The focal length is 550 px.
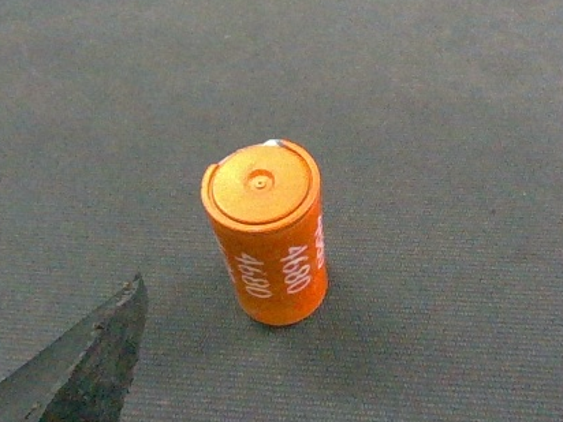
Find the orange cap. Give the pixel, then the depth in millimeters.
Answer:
[265,235], 201 millimeters

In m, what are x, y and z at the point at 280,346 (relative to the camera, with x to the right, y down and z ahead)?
(0.000, 0.062, 0.256)

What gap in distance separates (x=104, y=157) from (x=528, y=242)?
25.3 centimetres

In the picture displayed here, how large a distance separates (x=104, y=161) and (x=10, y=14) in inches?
9.40

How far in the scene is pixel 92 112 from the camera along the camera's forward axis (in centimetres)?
38.0

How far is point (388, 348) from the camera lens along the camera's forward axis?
25.0 cm

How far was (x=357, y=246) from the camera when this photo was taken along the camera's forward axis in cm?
28.7

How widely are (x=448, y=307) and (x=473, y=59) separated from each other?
0.21m

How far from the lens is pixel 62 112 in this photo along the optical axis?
1.257 feet

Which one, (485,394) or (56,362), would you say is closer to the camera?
(56,362)

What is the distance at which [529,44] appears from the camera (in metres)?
0.39

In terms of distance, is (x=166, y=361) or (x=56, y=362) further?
(x=166, y=361)

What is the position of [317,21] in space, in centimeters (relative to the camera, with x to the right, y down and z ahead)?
(2.9, -15.4, 43.7)

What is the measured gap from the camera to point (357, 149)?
1.096ft

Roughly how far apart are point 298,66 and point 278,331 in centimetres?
21.2

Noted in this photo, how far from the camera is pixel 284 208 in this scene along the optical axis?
0.20 m

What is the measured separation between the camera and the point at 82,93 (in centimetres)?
39.6
